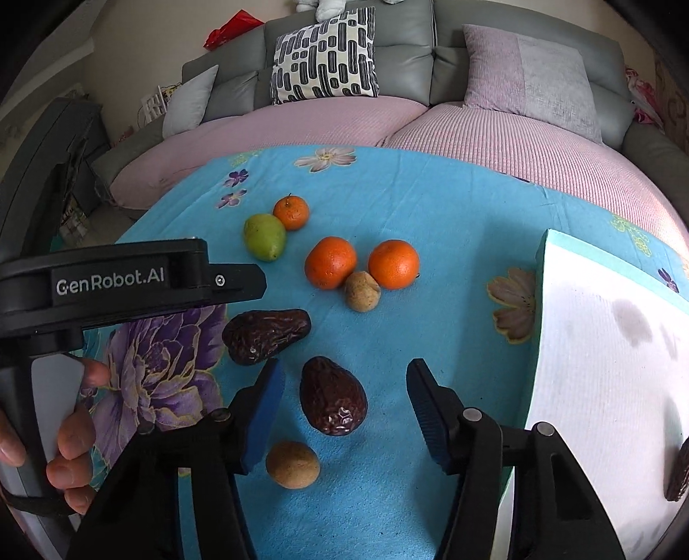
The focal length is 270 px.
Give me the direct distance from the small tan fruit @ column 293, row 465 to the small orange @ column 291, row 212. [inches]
That's roughly 8.1 inches.

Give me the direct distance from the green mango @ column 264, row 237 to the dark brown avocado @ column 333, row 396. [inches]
That's roughly 5.8 inches.

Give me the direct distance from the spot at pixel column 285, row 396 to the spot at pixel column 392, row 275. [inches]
That's roughly 4.0 inches.

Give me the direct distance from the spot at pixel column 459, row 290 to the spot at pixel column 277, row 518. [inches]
That's roughly 7.3 inches.

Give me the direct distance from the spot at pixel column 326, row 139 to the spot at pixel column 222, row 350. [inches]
That's roughly 17.3 inches.

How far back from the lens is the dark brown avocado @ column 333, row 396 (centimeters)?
The depth is 11.6 centimeters.

